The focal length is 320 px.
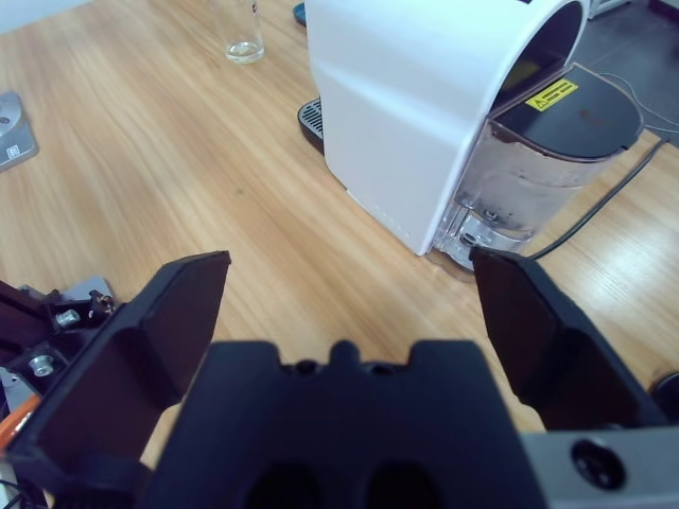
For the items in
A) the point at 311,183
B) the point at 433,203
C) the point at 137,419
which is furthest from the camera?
the point at 311,183

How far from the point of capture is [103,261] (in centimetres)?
33.4

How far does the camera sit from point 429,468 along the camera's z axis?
42 millimetres

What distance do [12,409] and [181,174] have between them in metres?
0.288

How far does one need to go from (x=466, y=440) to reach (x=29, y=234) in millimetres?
492

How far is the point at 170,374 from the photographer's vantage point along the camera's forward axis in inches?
3.21

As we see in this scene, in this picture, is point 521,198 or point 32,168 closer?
point 521,198

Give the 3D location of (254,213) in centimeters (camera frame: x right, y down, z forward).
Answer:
(-10.9, -6.4, 36.6)

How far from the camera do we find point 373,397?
5.1 centimetres

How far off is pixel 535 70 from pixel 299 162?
0.890ft

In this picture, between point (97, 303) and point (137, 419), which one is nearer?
point (137, 419)

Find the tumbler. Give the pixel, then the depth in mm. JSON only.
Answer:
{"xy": [244, 32], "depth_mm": 487}

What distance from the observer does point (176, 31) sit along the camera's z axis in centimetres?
57.5

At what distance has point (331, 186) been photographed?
389 mm

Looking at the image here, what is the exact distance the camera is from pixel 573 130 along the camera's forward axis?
0.187 m

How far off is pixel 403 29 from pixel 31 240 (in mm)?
437

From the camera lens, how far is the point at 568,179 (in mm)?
188

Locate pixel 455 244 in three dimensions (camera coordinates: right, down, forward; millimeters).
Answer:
(100, -23, 292)
